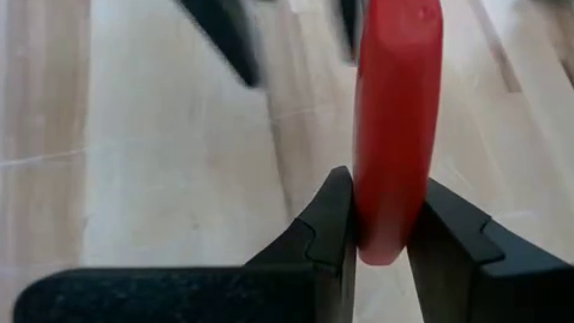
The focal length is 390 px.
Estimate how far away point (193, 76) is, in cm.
16.3
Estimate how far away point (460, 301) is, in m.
0.07
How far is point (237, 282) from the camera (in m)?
0.04
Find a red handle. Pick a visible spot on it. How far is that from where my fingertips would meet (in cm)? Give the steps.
Where the fingertips would meet: at (383, 187), depth: about 10.9 cm
Red handle: at (401, 52), depth: about 6.0 cm
Ahead = object depth - fingertip depth = 6.0 - 10.9 = -4.9 cm
Right of the fingertips: about -0.2 cm
Down from the fingertips: about -2.9 cm
Total distance = sqrt(ahead^2 + right^2 + down^2) = sqrt((-4.9)^2 + (-0.2)^2 + (-2.9)^2) = 5.7 cm
